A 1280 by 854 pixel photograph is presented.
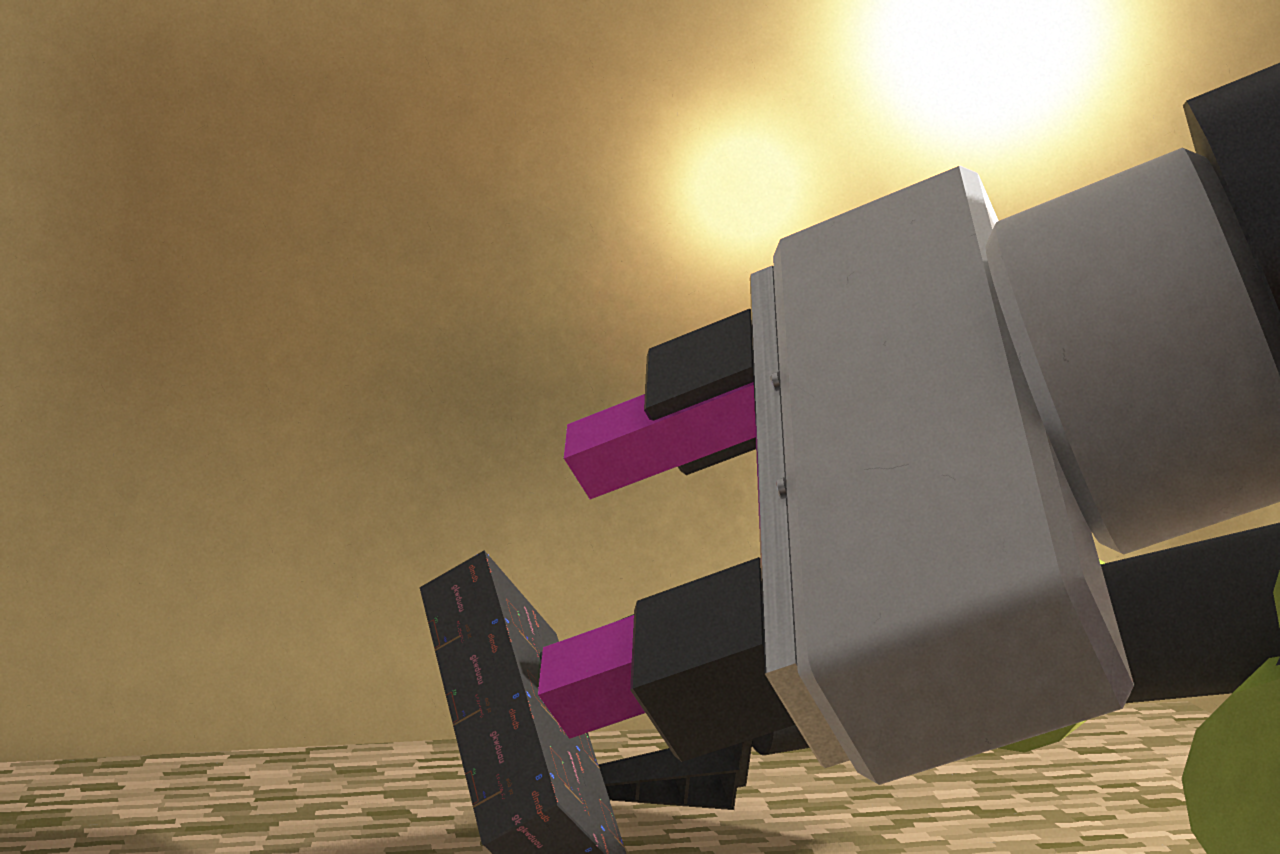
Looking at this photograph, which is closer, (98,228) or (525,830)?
(525,830)

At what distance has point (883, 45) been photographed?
365.9 centimetres

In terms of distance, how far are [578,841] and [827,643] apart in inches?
24.02

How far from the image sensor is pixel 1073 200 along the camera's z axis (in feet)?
1.030

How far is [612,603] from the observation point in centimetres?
374.4

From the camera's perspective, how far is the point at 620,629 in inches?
12.71

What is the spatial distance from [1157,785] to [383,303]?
2.607m

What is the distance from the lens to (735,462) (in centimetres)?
372.9

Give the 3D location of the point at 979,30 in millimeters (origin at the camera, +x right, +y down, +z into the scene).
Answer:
(689, -804, 3668)

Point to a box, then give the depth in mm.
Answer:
[509,722], 889 mm

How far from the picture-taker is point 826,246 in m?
0.375

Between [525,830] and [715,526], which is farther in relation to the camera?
[715,526]

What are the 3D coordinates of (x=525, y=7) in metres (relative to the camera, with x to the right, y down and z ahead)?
(-0.228, -0.836, 3.605)

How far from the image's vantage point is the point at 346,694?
3.728 metres

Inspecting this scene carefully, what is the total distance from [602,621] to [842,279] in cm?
341.5

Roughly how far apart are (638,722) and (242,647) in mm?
831

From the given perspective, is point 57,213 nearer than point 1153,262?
No

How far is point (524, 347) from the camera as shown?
12.062ft
